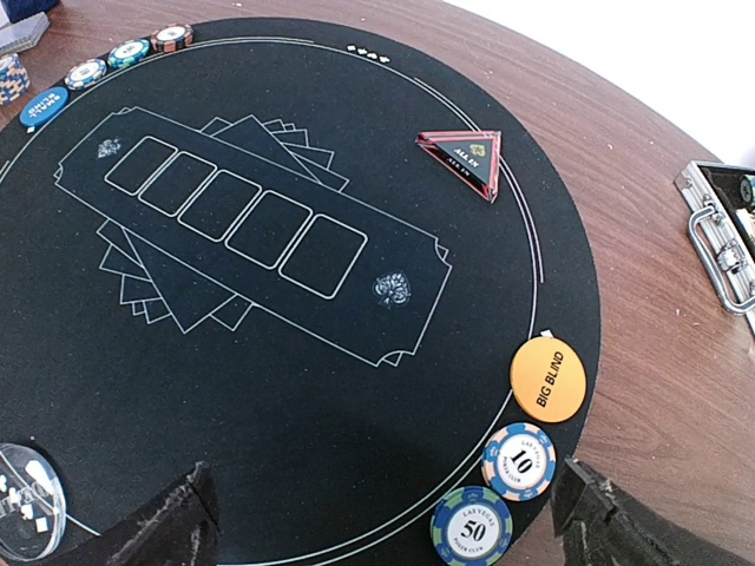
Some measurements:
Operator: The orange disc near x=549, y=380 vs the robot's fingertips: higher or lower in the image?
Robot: higher
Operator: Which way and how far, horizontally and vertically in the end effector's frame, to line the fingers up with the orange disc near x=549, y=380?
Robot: right by 88 mm; down by 44 mm
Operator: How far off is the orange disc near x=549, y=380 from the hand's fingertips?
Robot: 141 mm
